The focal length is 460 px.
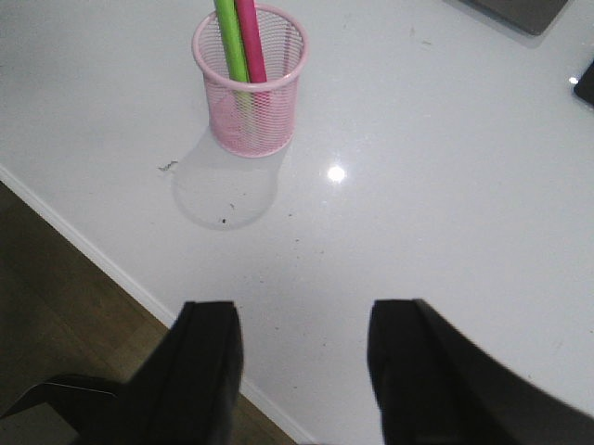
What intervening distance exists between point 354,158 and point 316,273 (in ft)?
0.398

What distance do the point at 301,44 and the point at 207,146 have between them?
0.424 feet

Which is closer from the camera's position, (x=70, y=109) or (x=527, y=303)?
(x=527, y=303)

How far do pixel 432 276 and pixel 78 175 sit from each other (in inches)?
12.55

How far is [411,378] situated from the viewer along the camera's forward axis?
88 mm

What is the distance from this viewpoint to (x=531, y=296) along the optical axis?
1.262ft

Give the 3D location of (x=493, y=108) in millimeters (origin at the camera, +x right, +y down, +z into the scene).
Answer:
(205, -107, 473)

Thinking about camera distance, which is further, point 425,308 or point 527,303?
point 527,303

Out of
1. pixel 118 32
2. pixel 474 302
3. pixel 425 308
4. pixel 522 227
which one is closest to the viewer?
pixel 425 308

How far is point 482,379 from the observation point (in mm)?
81

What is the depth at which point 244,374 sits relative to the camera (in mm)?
341

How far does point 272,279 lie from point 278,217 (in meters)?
0.057

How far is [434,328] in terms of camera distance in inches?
3.84

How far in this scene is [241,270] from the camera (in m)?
0.377

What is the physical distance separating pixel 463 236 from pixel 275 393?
0.209 meters

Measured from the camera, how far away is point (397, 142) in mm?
446

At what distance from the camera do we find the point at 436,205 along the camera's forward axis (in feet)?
1.370

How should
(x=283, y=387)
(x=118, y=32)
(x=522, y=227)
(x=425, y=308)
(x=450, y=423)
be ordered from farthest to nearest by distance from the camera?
(x=118, y=32) → (x=522, y=227) → (x=283, y=387) → (x=425, y=308) → (x=450, y=423)

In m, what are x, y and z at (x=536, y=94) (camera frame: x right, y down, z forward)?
(0.256, -0.124, 0.486)

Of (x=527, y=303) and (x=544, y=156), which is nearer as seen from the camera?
(x=527, y=303)

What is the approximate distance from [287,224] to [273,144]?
76 mm

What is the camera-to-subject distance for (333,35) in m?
0.504

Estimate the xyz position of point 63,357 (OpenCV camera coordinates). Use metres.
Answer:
(-0.538, 0.340, 1.077)
